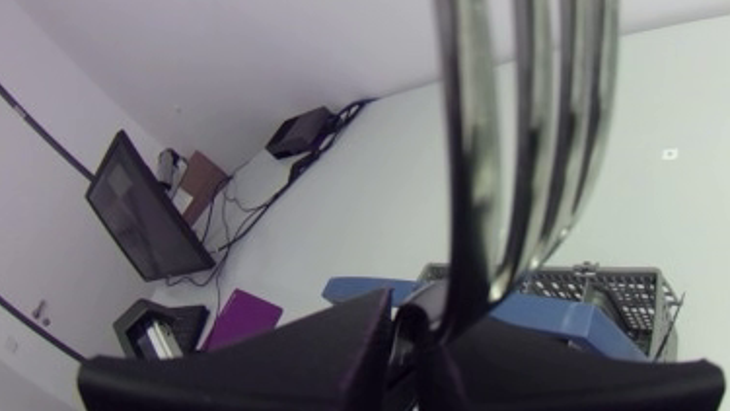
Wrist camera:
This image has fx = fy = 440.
is pixel (59, 295) behind pixel (571, 287) depth-wise
Return a boolean.
true
how far away is pixel (329, 156) from the camera in this shot
[cm] Round it.
106 cm
What distance is pixel (368, 86) from the camera at in cm? Round it.
109 cm
From this vantage point, how far off is pixel (242, 73) in cm? Round it.
135 cm
Tell which is farther away: pixel (623, 135) or pixel (390, 137).
pixel (390, 137)
Give me the direct distance from pixel (242, 73) to pixel (329, 156). [cm] Round it.
52 cm
